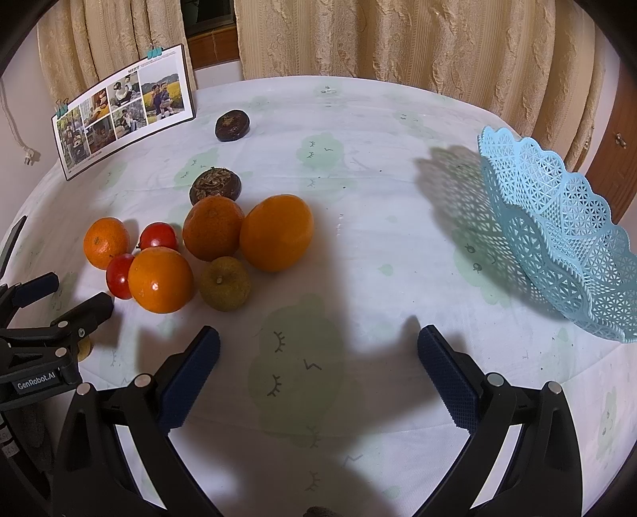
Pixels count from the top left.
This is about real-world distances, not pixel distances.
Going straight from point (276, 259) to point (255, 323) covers 1.3 in.
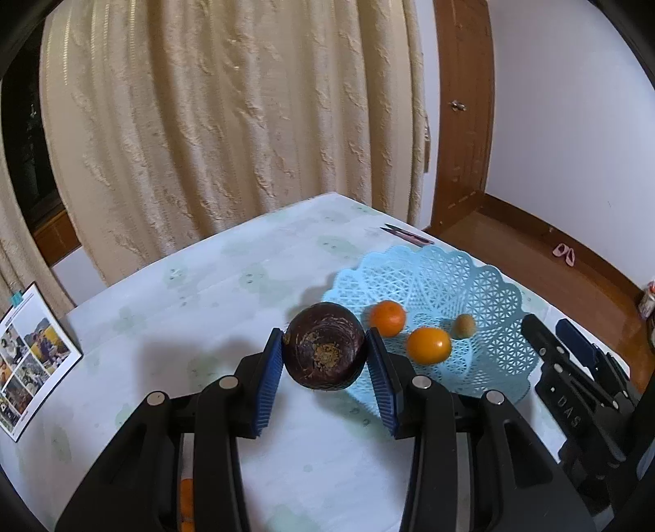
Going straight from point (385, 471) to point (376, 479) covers 0.4 in.
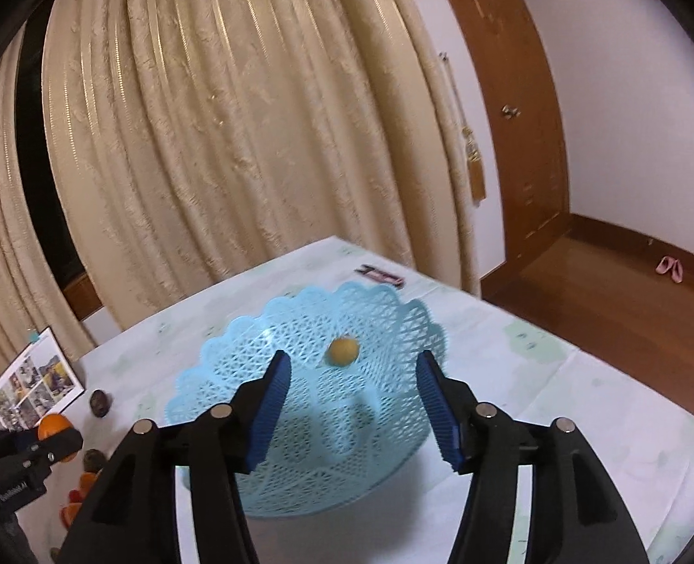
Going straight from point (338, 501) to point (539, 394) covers 6.0 in.
